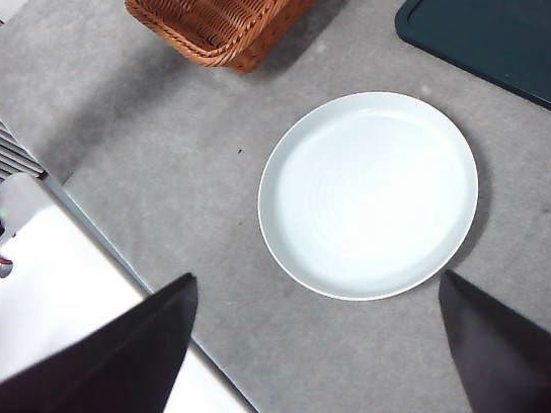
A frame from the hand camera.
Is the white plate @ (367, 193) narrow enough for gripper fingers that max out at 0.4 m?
yes
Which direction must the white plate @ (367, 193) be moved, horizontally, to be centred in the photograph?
left
